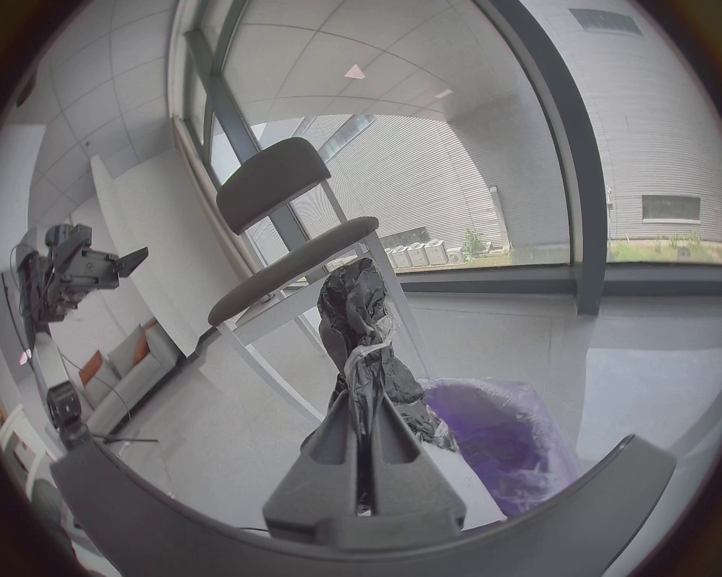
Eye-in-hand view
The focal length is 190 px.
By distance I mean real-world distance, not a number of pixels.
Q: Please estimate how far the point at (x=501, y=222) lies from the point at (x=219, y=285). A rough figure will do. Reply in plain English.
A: approx 2.78 m
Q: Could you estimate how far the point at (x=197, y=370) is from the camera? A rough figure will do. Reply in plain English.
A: 1.48 m.
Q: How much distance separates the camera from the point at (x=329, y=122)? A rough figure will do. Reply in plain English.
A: About 0.68 m.
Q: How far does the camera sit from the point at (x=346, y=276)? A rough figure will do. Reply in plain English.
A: Close to 0.10 m.
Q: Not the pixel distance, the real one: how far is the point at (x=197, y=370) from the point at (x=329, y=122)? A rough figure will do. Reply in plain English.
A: Somewhere around 2.25 m.
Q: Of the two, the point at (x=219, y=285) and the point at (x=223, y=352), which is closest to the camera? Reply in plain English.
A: The point at (x=223, y=352) sits closer.
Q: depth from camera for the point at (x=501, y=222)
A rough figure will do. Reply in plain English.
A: Looks like 0.52 m.
